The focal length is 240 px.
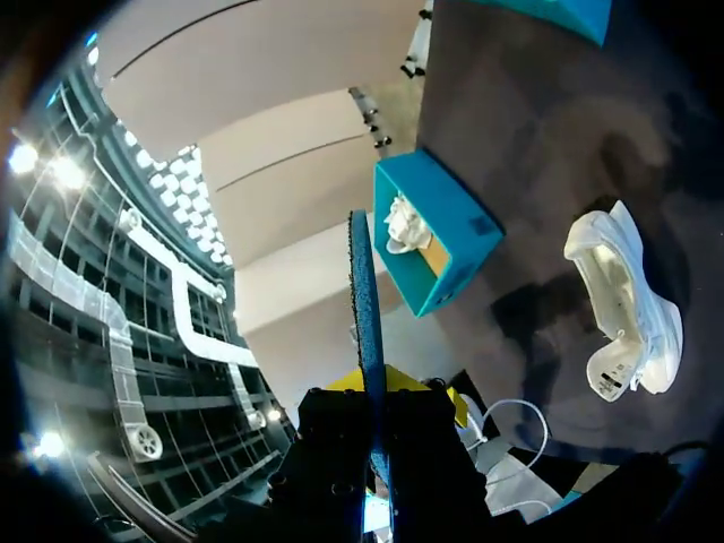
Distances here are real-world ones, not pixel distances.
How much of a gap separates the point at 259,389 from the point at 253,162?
6.583 m

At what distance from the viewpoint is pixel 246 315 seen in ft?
5.356

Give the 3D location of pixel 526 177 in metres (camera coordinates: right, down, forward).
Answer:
(0.247, -0.169, 0.315)

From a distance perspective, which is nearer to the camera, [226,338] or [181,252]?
[181,252]

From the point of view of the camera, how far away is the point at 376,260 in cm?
186.2

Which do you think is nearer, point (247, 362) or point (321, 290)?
point (321, 290)

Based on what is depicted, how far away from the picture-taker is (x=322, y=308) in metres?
1.692

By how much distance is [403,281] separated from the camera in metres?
0.773

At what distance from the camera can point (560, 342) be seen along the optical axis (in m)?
0.364

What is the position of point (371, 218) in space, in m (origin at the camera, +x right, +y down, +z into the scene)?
(-0.061, -0.574, 2.255)

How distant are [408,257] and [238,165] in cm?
198.9

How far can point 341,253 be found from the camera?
1962mm

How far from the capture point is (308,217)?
6.983 ft

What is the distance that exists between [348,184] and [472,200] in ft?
6.427

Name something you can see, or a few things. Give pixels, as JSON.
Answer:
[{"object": "sneaker", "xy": [628, 307]}, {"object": "insole", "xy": [362, 328]}, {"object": "teal shoebox", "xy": [436, 242]}]

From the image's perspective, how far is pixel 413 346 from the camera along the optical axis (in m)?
1.908

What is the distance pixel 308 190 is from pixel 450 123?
6.285ft

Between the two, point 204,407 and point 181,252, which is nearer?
point 204,407
